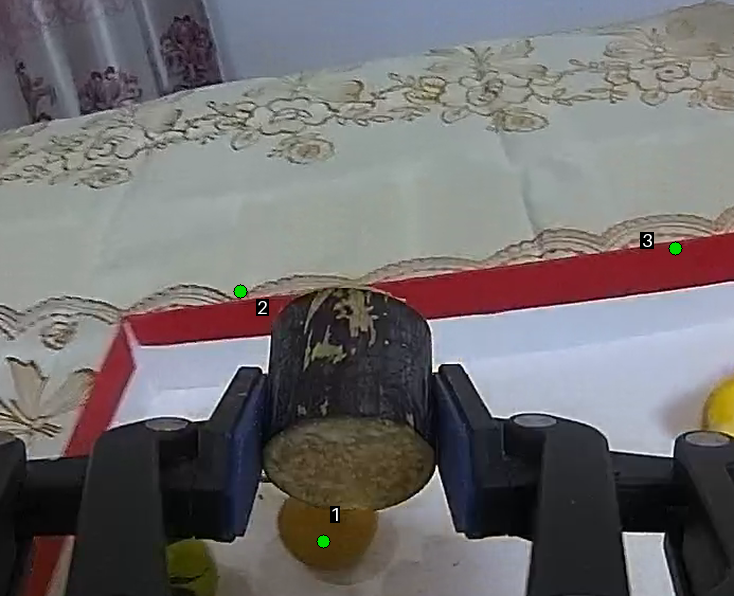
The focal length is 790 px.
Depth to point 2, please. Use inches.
13.3 inches.
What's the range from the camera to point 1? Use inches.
8.2 inches.
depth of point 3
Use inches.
10.1 inches.
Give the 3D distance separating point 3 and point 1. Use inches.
5.9 inches.
